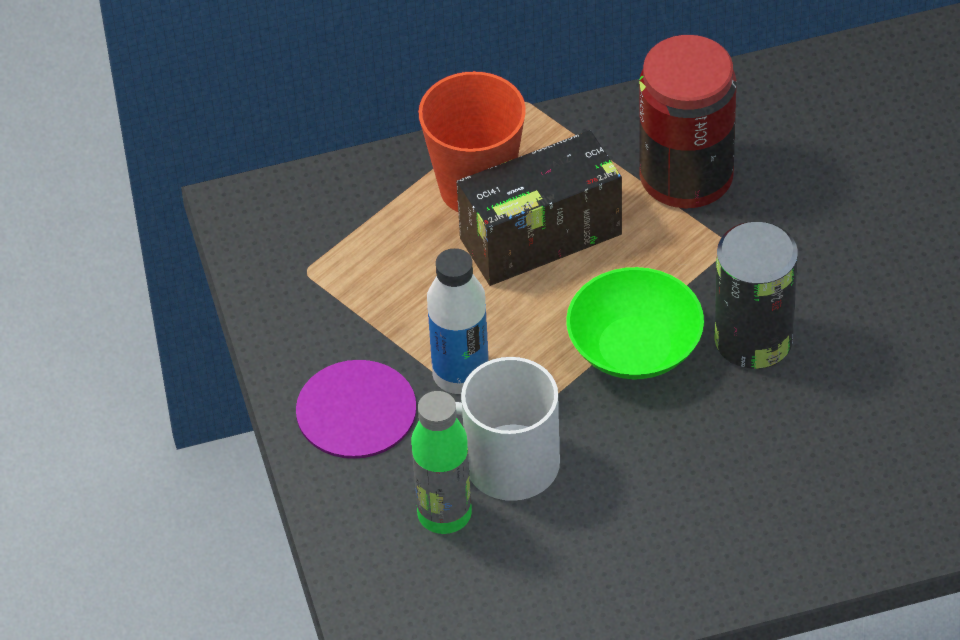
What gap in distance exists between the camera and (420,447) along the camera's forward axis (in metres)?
2.840

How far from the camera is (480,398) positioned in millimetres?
2934

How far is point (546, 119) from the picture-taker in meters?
3.194

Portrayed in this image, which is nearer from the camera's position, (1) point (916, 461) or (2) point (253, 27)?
(1) point (916, 461)

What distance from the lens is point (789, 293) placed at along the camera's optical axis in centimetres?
294.8

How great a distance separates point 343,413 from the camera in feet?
9.817

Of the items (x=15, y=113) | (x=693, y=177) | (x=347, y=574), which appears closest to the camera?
(x=347, y=574)

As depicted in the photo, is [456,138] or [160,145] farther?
[160,145]

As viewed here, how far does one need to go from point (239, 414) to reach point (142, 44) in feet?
2.032

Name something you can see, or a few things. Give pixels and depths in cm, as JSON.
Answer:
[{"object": "mug", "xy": [511, 428], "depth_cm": 297.6}, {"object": "can", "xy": [755, 294], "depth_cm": 292.9}]

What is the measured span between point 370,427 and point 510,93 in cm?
32.6

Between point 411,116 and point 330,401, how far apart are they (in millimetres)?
758

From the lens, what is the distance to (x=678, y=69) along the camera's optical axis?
9.949 ft

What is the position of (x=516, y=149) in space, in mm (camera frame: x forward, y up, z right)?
(3079, 146, 31)

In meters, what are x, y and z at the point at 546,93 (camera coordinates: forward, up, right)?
(3.735, 0.236, 0.069)

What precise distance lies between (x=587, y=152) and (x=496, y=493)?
0.324 m

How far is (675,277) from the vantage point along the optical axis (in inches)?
121.11

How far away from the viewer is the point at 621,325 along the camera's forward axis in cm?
304.0
